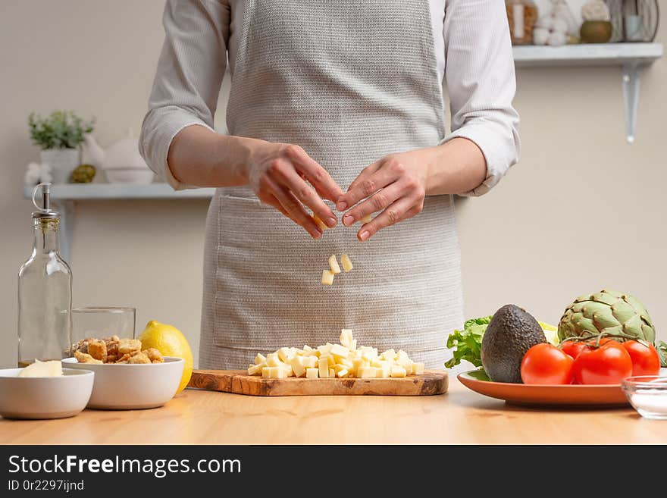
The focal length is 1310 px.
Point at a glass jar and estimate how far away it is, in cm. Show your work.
Position in the image: (44, 292)
Edges: (42, 359), (47, 183)
Size in the image = sqrt((47 - 42)**2 + (359 - 183)**2) = 176 px
Physical size ~ 23.9 cm
Distance = focal length * physical size / size in the image = 1310 * 23.9 / 176 = 177.9 cm
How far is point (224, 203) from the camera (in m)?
2.136
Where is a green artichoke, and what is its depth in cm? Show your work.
Position in the image: (606, 317)
Edges: (562, 315), (650, 318)
Size in the image = sqrt((650 - 562)**2 + (318 - 315)**2) = 88 px
Physical size ~ 11.7 cm
Distance = focal length * physical size / size in the image = 1310 * 11.7 / 88 = 174.2 cm
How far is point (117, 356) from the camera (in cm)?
161.0
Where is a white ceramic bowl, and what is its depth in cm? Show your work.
Position in the image: (132, 383)
Edges: (64, 365), (179, 382)
Size in the image = sqrt((179 - 64)**2 + (382 - 365)**2) = 116 px
Physical size ~ 13.8 cm
Distance = focal length * physical size / size in the image = 1310 * 13.8 / 116 = 155.8 cm
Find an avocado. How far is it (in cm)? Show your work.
Position in the image: (508, 342)
Edges: (494, 381), (521, 308)
Size in the image = sqrt((521 - 494)**2 + (381 - 308)**2) = 78 px
Physical size ~ 9.6 cm
Distance = focal length * physical size / size in the image = 1310 * 9.6 / 78 = 161.2 cm
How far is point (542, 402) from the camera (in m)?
1.551
